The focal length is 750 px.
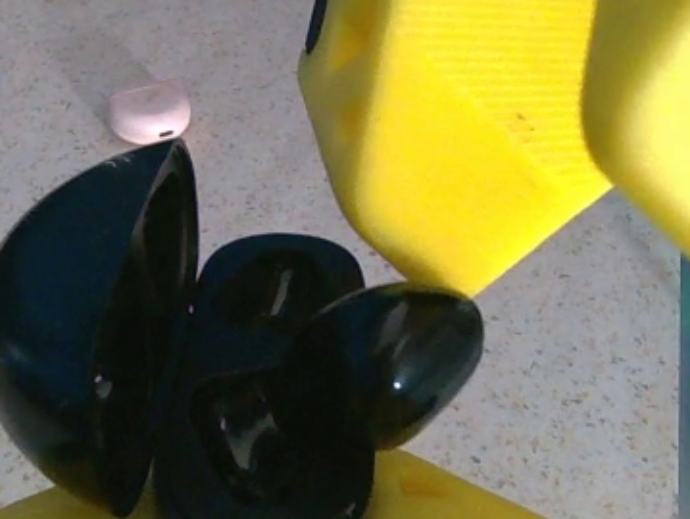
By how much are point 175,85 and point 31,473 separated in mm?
244

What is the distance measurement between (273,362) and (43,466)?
2.6 centimetres

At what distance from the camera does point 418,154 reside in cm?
7.4

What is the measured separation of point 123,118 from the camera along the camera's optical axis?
40.4 centimetres

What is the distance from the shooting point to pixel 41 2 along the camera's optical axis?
508 mm

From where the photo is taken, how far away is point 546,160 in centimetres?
8.0

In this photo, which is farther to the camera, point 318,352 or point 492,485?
point 492,485

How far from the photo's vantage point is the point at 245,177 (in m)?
0.412

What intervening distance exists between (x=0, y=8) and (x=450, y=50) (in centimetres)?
51.2

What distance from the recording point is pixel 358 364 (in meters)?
0.064

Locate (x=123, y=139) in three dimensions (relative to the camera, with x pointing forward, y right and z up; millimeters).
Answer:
(411, -125, 68)

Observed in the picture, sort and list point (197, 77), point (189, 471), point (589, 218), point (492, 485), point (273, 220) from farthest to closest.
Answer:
point (197, 77) → point (589, 218) → point (273, 220) → point (492, 485) → point (189, 471)

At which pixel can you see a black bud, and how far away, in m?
(396, 364), 0.064 m

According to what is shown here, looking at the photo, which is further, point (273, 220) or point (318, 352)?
point (273, 220)

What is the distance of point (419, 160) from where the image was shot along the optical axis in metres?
0.074

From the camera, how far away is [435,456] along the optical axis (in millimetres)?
312

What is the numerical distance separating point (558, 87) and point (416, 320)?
1.28 inches

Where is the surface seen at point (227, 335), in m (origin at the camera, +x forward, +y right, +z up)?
(0.082, -0.013, -0.008)
